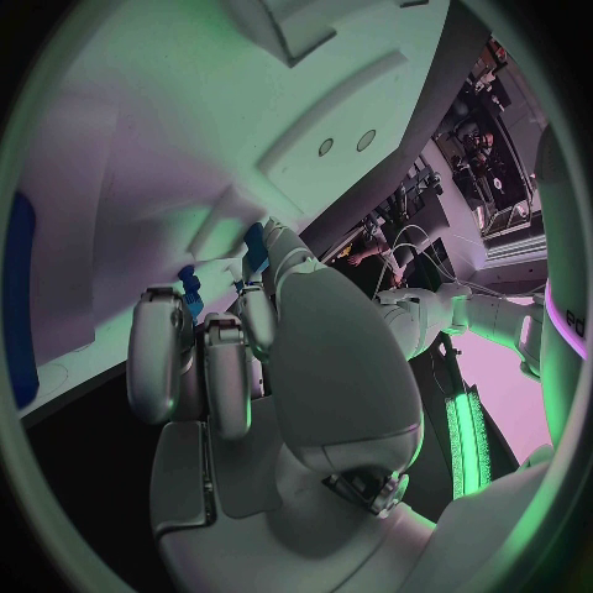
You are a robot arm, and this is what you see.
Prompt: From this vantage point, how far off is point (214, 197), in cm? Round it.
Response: 8 cm

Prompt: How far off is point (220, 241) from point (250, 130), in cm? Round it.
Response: 6 cm

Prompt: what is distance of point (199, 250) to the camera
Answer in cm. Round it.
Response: 10 cm

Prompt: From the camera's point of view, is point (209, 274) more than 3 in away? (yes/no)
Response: yes

